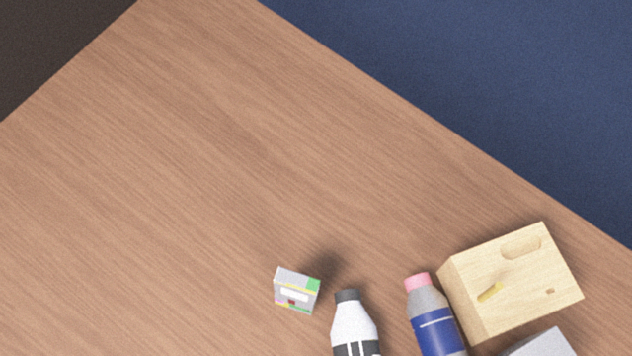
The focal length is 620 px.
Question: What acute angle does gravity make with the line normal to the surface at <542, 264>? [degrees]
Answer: 0°.

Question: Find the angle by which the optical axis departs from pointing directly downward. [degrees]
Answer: 23°.

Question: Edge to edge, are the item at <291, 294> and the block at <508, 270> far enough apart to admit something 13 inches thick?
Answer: Nope.

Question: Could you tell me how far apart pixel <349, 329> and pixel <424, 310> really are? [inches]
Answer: 3 inches.

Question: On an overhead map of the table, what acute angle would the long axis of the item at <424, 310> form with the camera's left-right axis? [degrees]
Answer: 73°.

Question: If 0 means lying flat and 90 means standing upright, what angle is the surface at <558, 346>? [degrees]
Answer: 0°.

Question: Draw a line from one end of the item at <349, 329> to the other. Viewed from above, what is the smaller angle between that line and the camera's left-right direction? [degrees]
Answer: 82°.

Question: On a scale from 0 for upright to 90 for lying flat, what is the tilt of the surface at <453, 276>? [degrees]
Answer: 0°.

